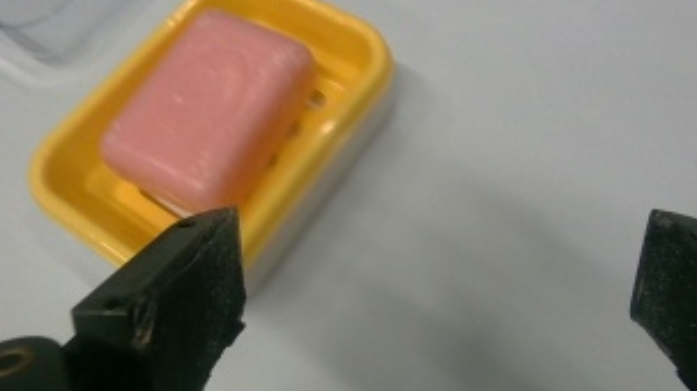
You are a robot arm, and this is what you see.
The pink soap bar seen at 201,127 — real length?
A: 0.260 metres
B: 0.077 metres
C: 0.477 metres
D: 0.142 metres
B: 0.077 metres
How far away from the viewer does the yellow soap dish seen at 88,198 sit?
A: 0.096 metres
B: 0.192 metres
B: 0.192 metres
Determine the physical width of the pink soap bar seen at 201,127.
A: 0.055 metres
B: 0.085 metres
C: 0.131 metres
A: 0.055 metres
